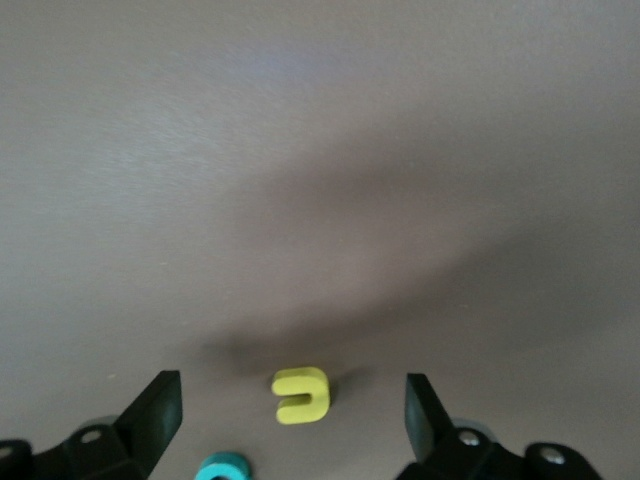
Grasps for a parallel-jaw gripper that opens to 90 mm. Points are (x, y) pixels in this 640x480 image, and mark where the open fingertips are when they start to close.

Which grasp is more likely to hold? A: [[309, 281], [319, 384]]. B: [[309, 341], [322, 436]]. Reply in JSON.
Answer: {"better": "B", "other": "finger_hits_object"}

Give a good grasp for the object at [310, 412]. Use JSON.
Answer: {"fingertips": [[253, 394], [354, 388]]}

